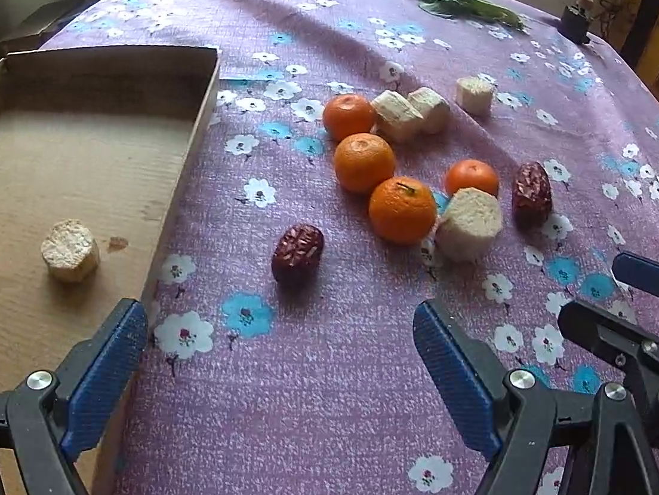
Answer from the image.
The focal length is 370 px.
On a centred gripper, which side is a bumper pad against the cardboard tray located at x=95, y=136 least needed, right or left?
Right
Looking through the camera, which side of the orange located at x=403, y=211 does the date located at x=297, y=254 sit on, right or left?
Left
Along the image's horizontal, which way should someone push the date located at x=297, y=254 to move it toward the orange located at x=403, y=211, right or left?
Right
